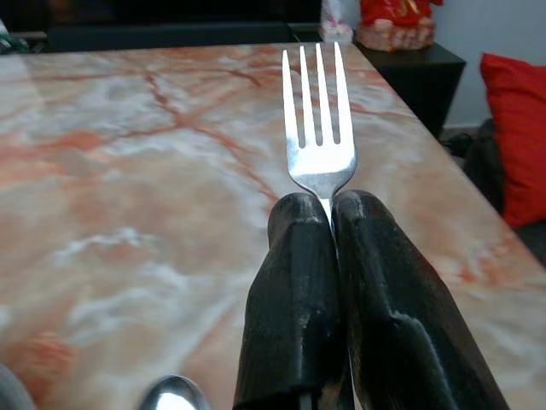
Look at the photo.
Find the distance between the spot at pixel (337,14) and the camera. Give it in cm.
approx. 125.0 cm
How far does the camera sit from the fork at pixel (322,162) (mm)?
approx. 114 mm
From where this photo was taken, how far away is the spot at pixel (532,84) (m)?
approx. 0.803 m
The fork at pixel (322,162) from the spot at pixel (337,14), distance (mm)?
approx. 1346 mm
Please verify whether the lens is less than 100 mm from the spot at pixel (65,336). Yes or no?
no
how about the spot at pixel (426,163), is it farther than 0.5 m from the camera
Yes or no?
no
